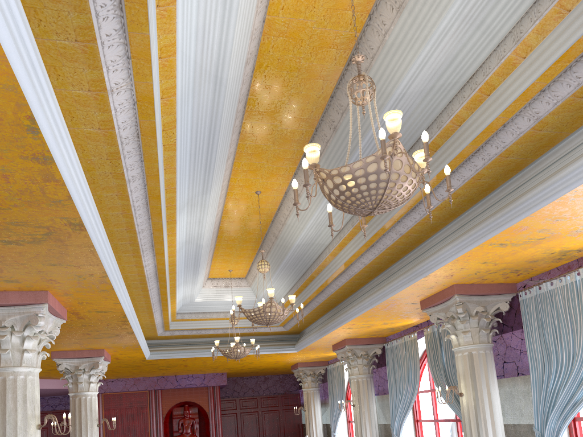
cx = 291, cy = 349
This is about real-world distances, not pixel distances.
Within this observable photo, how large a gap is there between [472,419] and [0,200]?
649 centimetres

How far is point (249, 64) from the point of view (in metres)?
4.56

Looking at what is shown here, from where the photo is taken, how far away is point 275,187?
288 inches

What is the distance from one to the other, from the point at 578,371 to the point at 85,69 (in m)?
6.19

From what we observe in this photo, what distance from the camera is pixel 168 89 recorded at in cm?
375

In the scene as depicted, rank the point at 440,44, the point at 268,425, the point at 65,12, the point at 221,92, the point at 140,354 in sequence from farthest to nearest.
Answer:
the point at 268,425, the point at 140,354, the point at 221,92, the point at 440,44, the point at 65,12

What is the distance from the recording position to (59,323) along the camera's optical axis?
6.67 metres

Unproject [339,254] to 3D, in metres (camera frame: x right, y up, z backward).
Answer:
(0.78, 1.56, -7.97)

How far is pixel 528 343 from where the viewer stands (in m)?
7.01

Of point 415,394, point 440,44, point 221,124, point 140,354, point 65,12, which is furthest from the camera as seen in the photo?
point 140,354

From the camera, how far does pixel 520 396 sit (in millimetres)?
7449

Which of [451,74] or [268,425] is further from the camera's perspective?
[268,425]

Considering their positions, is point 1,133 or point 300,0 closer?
point 1,133

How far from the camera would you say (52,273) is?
17.1 ft

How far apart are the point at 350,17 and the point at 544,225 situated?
2.72 m

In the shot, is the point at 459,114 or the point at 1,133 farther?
the point at 459,114

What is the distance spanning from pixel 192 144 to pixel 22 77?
2896mm

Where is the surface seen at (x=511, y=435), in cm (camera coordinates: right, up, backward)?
(347, -135, -769)

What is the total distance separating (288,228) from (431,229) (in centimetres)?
266

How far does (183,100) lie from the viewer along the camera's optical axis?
14.0ft

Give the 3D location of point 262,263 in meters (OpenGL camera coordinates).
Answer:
(-0.43, 1.28, -7.20)

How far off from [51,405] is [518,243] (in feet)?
57.8

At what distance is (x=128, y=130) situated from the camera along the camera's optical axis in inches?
150
